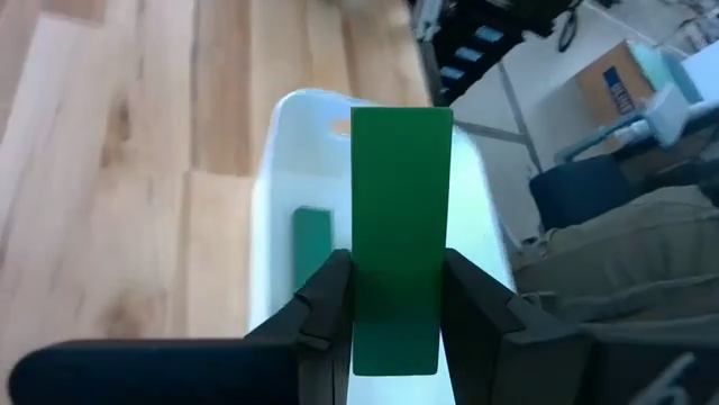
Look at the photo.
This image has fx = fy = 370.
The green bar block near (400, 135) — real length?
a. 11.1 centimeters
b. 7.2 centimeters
b
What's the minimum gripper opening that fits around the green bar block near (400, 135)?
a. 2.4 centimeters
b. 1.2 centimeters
a
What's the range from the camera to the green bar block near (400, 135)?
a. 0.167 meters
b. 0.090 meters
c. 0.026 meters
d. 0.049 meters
b
